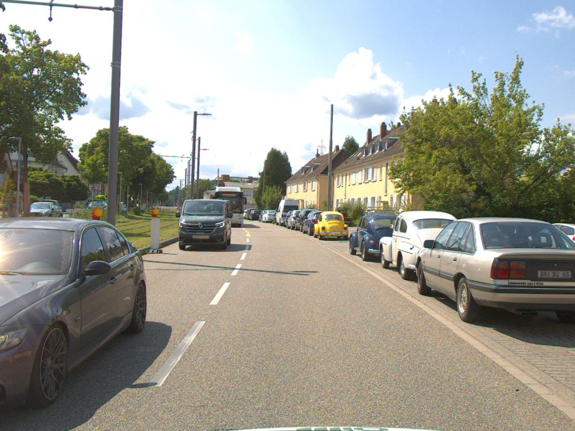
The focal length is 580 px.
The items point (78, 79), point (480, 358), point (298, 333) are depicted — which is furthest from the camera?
point (78, 79)

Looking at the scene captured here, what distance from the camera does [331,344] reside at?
690cm

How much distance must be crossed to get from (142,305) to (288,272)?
7.70m

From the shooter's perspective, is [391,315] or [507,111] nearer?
[391,315]

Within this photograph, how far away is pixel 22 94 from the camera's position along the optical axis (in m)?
33.3

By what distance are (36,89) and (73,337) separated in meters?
32.3

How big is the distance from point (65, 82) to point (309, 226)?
54.5 feet

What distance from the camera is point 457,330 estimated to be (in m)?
7.54

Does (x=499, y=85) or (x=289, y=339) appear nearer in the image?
(x=289, y=339)

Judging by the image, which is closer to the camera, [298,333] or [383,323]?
[298,333]

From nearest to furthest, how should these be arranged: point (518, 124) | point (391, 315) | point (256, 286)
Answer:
point (391, 315), point (256, 286), point (518, 124)

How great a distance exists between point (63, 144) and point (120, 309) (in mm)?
37248

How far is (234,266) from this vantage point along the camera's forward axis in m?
16.2

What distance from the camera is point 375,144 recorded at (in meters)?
60.1

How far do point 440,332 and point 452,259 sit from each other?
1584 millimetres

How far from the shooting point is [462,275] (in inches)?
336

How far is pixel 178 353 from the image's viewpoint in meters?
6.35

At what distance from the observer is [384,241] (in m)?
15.7

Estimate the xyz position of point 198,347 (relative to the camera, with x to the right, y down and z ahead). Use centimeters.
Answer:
(-101, 144, 666)

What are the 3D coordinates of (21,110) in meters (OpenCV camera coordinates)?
(-14.39, -5.45, 32.01)

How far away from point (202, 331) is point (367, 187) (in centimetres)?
5246

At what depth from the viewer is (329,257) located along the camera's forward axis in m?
19.4

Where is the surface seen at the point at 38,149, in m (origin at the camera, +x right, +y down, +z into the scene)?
(-16.65, -4.20, 39.59)
